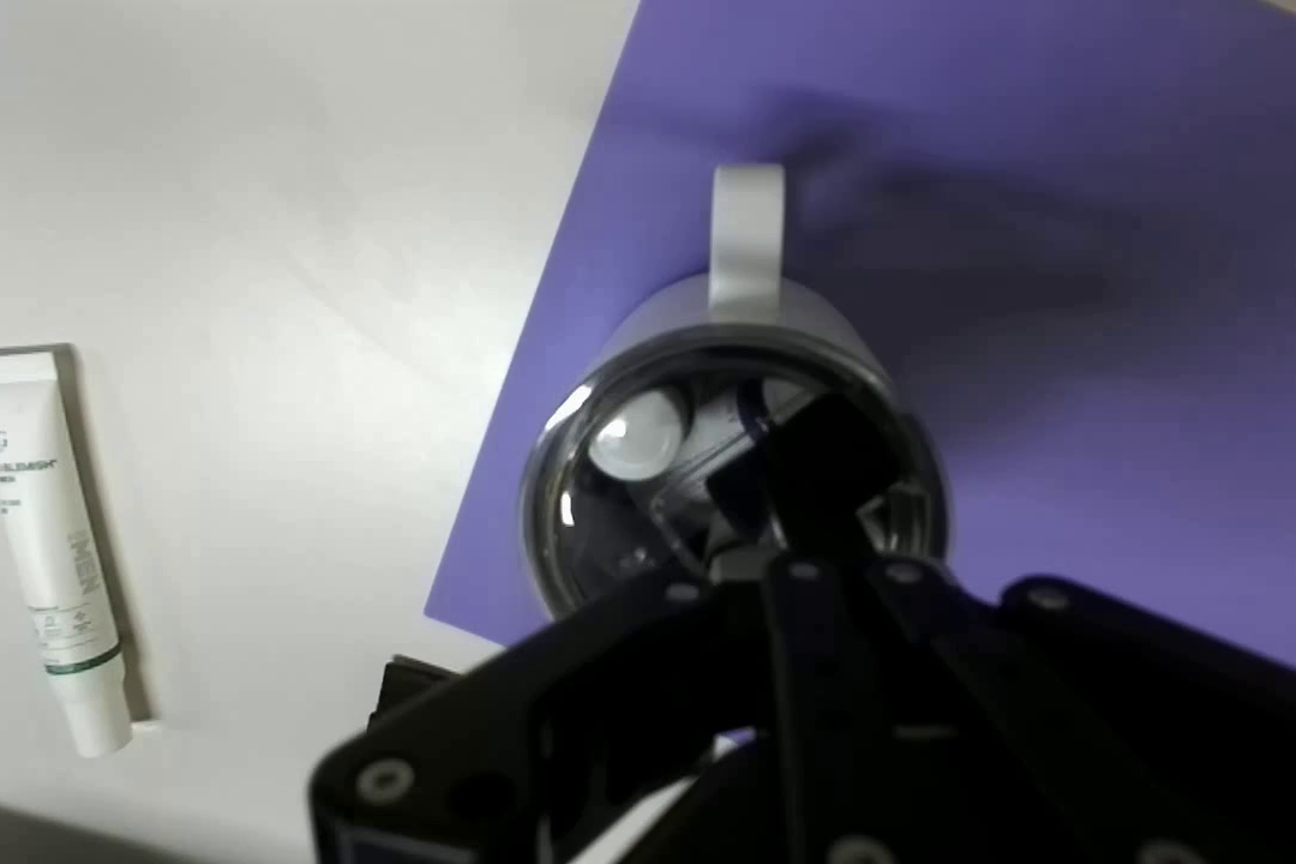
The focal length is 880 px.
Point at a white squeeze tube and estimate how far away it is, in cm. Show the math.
Pixel: (10, 382)
Endpoints: (4, 356), (104, 755)
Apparent size = sqrt((104 - 4)**2 + (755 - 356)**2) = 411 px
Actual size ~ 14.2 cm
Depth = focal length * actual size / apparent size = 880 * 14.2 / 411 = 30.4 cm
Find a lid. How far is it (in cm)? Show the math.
Pixel: (708, 409)
Endpoints: (525, 487), (919, 427)
Apparent size = sqrt((919 - 525)**2 + (487 - 427)**2) = 399 px
Actual size ~ 7.7 cm
Depth = focal length * actual size / apparent size = 880 * 7.7 / 399 = 17.0 cm
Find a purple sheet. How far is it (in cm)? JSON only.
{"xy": [1098, 226], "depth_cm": 24.5}
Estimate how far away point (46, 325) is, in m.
0.284
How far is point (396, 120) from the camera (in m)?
0.254
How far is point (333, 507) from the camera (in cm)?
29.4
